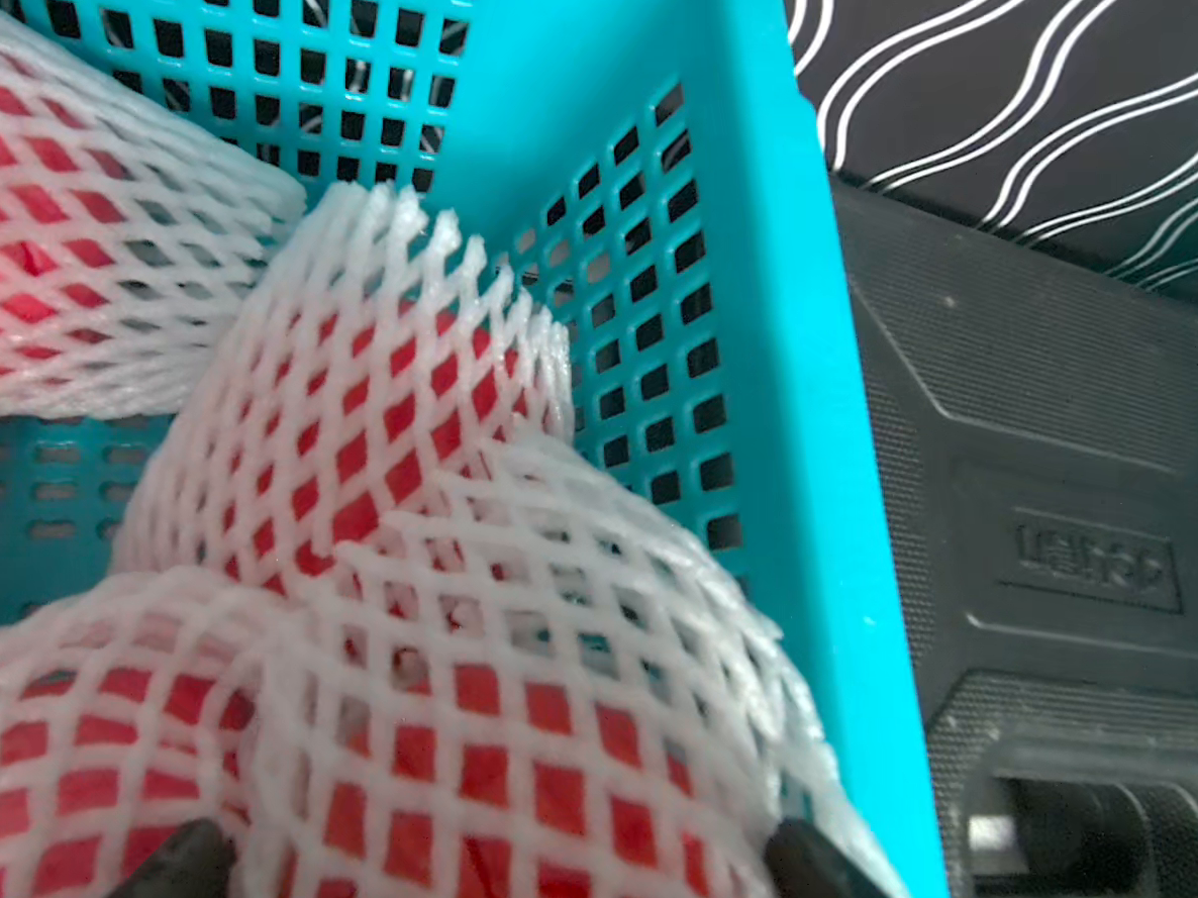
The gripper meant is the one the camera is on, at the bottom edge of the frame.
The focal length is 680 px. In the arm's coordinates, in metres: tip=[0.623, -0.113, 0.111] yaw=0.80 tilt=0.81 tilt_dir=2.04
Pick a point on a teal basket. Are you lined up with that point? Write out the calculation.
Teal basket: at (538, 64)
Spot straight below the gripper: (446, 827)
Error right in the picture ≈ 0.015 m
Error up in the picture ≈ 0.154 m
Picture right, in the arm's axes = (cos(yaw), sin(yaw)) = (cos(0.80), sin(0.80)) = (0.697, 0.717)
Picture up, in the arm's axes = (-sin(yaw), cos(yaw)) = (-0.717, 0.697)
Move = error right · picture right + error up · picture up = 0.015 · (0.697, 0.717) + 0.154 · (-0.717, 0.697) = (-0.100, 0.118) m
New position = tip + move = (0.623, -0.113) + (-0.100, 0.118) = (0.523, 0.005) m
Distance to move = √((-0.100)² + 0.118²) = 0.155 m
Lined up (within 0.02 m)? 0.155 ≥ 0.02, so no
